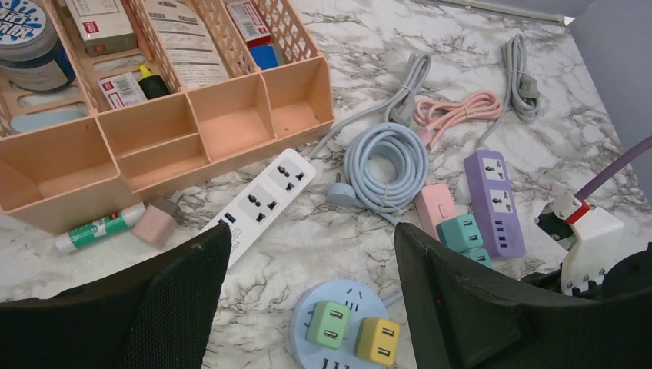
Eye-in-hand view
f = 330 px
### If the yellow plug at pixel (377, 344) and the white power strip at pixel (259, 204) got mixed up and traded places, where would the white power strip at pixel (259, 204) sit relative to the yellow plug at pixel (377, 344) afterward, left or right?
right

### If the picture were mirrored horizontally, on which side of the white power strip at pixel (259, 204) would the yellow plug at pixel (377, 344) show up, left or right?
left

